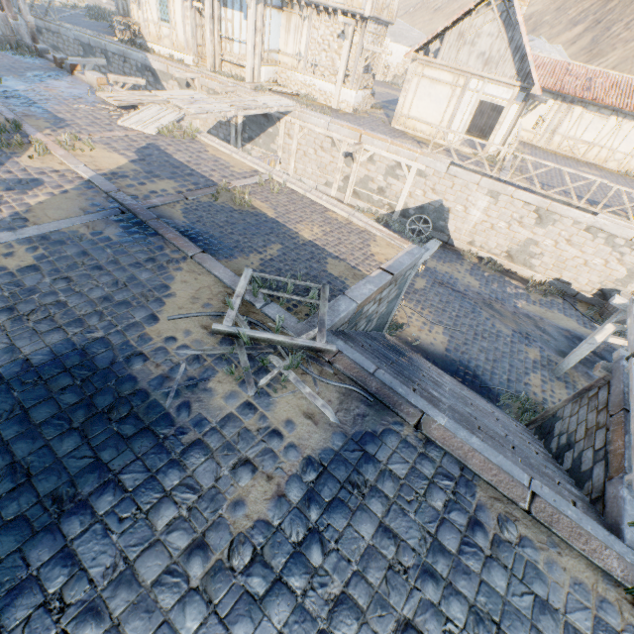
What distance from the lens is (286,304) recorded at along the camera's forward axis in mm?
5395

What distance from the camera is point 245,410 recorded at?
384 cm

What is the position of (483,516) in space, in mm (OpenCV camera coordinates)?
(1834, 2193, 3482)

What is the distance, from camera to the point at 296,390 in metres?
4.14

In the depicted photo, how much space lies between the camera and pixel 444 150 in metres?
15.7

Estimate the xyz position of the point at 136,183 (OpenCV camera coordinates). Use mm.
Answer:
(-4190, -3088, 7348)

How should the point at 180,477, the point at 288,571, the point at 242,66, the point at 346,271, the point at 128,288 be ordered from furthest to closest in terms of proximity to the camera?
the point at 242,66 > the point at 346,271 > the point at 128,288 > the point at 180,477 > the point at 288,571

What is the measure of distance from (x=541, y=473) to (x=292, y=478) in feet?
12.3

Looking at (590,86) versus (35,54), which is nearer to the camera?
(35,54)

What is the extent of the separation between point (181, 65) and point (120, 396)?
21.1 metres

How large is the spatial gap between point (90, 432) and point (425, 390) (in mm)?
4616

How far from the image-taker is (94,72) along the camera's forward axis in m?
12.1

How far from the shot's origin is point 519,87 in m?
14.1

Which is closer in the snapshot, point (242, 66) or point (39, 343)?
point (39, 343)

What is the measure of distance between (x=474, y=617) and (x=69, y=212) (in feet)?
27.4

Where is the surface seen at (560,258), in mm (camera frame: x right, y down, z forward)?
(10603, -2570, 13820)

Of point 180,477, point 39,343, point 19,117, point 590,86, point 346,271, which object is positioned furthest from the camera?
point 590,86

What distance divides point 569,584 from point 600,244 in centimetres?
1441

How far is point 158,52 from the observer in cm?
1959

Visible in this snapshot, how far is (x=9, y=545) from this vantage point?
2.60m

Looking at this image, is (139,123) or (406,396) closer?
(406,396)

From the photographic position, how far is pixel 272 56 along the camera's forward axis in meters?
17.9

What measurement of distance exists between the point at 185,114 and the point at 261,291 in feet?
31.7
